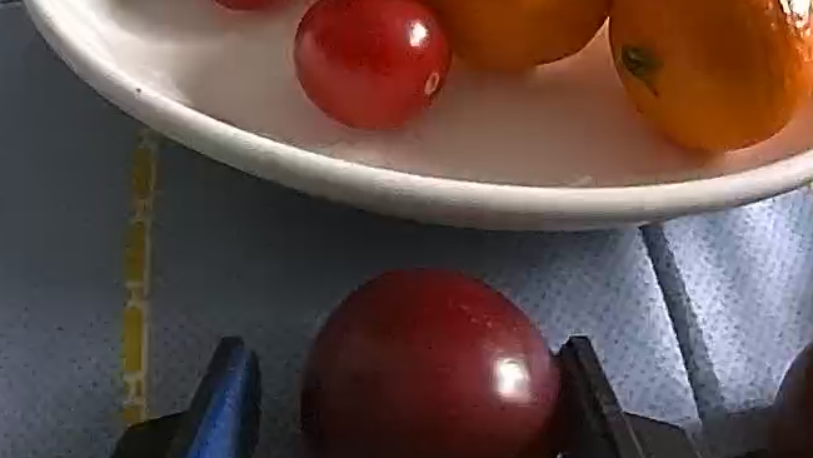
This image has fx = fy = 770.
Question: Hey, how wide's the tomato located at x=373, y=58? Roughly is fine.
Answer: 3 cm

Question: What's the straight distance from the white bowl located at x=553, y=148 over to the tomato located at x=373, y=58?
a: 9 cm
b: 4 cm
Answer: b

Question: How much distance separates the camera from the white bowl located at x=553, y=148?
a: 29 cm
b: 16 cm
Answer: b

